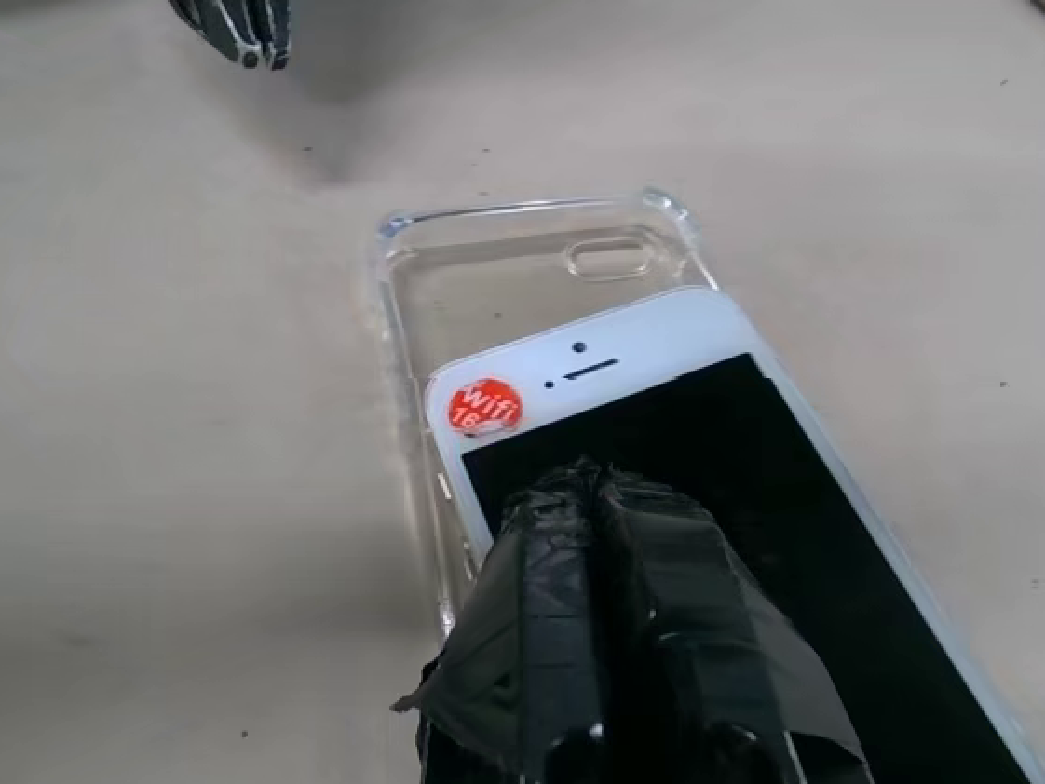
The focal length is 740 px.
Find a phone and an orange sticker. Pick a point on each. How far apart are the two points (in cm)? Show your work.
Phone: pixel (662, 386), depth ~ 12.0 cm
Orange sticker: pixel (488, 405), depth ~ 11.3 cm
Offset across the image ~ 2.8 cm
Depth offset = 12.0 - 11.3 = 0.7 cm
Distance = sqrt(offset across the image**2 + depth offset**2) = sqrt(2.8**2 + 0.7**2) = 2.9 cm
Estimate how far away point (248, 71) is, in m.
0.136
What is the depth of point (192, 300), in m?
0.115
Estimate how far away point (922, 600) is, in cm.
10.4
